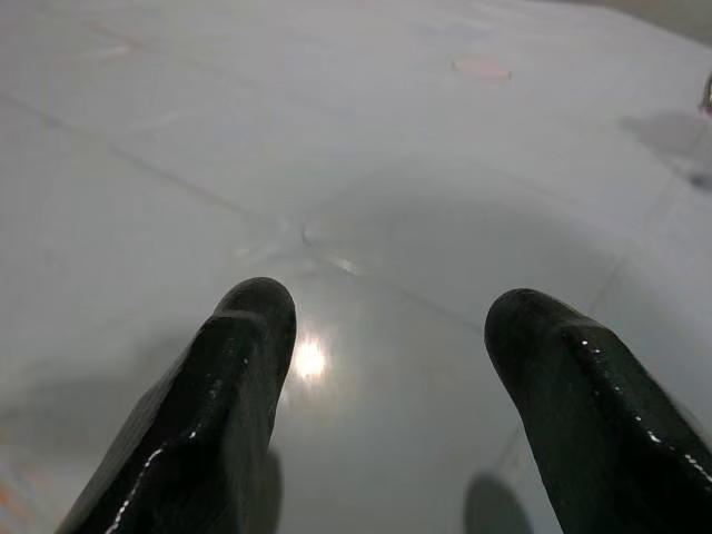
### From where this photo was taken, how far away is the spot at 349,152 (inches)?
9.4 in.

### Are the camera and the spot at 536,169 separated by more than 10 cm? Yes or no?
Yes.

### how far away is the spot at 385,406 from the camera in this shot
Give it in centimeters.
12.6 cm.

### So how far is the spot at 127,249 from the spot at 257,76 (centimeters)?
19.4 cm.

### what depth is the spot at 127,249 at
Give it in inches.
6.4 in.

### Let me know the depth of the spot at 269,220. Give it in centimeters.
18.4 cm.

